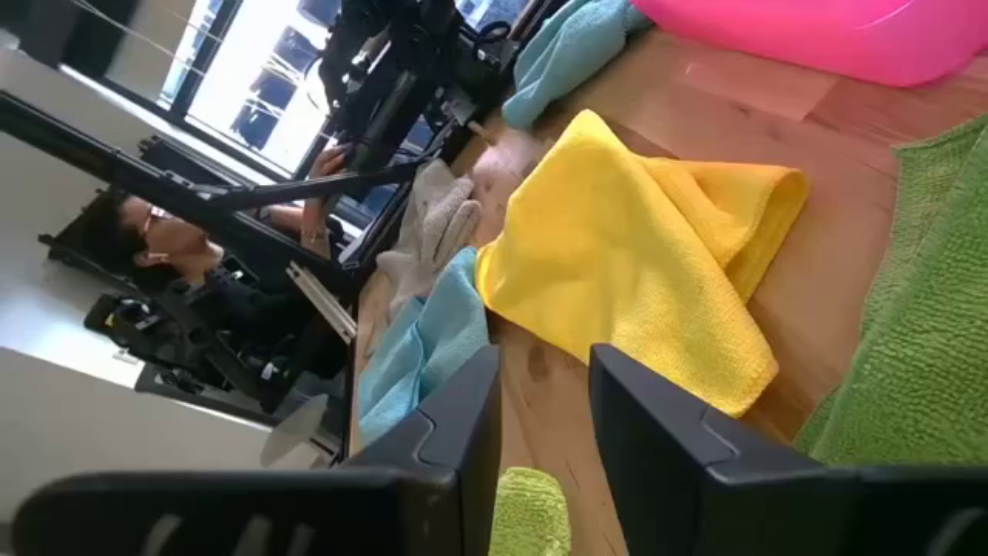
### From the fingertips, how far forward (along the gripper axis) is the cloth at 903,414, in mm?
25

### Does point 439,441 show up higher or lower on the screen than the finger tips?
lower

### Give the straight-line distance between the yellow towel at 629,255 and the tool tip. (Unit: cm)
18.6

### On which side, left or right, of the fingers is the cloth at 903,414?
right

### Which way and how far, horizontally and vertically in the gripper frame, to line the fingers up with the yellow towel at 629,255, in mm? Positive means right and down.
[62, 31]

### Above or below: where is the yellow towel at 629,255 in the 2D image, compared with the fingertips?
above

